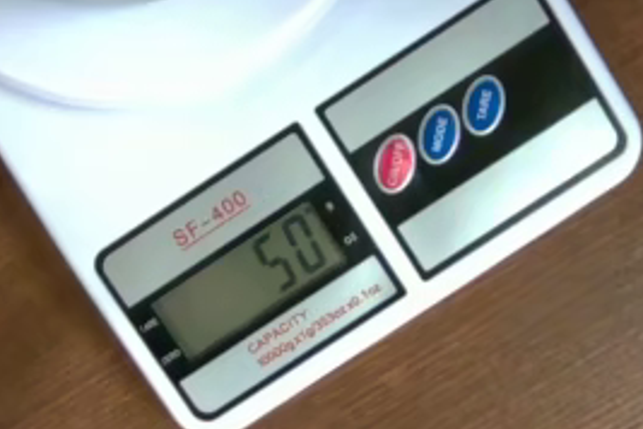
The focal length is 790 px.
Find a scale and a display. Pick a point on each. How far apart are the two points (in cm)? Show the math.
Scale: at (292, 140), depth ≈ 21.1 cm
Display: at (261, 275), depth ≈ 21.4 cm
Gap in the image plane ≈ 3.7 cm
Depth gap = 21.4 - 21.1 = 0.3 cm
Distance = sqrt(gap in the image plane^2 + depth gap^2) = sqrt(3.7^2 + 0.3^2) = 3.7 cm
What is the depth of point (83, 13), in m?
0.196
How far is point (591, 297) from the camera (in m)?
0.228
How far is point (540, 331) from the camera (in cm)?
22.8
